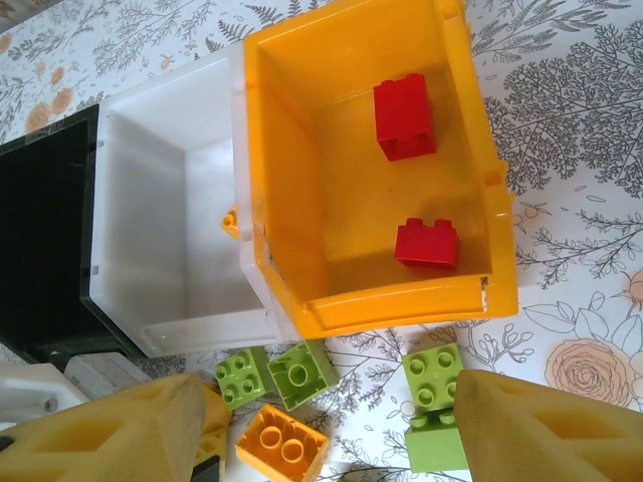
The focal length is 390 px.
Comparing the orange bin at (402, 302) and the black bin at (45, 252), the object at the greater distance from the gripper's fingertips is the black bin.
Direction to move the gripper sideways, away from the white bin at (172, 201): right.
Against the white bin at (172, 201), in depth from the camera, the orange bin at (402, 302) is closer.
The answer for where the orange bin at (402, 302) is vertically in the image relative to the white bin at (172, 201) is down.
